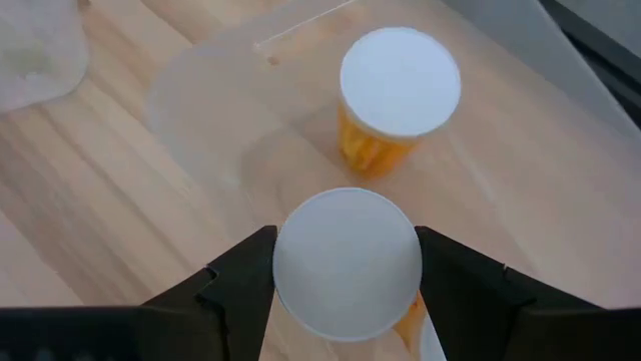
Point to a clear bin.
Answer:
(200, 110)

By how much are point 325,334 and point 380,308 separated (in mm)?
17

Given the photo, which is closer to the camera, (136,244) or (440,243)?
(440,243)

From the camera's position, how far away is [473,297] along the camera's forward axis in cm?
7.2

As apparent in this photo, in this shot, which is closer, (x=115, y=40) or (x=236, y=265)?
(x=236, y=265)

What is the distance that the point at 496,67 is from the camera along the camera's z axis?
20.2cm

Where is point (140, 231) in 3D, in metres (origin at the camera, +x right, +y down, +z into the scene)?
(-0.097, 0.027, 0.176)

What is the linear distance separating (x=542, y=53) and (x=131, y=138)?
25.6cm

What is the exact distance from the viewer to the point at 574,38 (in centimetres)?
18.7

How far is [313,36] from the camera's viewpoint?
0.20 meters

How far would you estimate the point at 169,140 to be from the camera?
18.8cm

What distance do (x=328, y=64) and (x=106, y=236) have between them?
161mm

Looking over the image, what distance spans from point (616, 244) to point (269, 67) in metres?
0.22

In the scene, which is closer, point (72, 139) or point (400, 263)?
point (400, 263)

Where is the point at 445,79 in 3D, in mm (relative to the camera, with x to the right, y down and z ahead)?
(47, -38, 120)

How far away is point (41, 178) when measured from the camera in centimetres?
18.2

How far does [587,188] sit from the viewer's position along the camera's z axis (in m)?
0.18

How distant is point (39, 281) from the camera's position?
0.558 feet
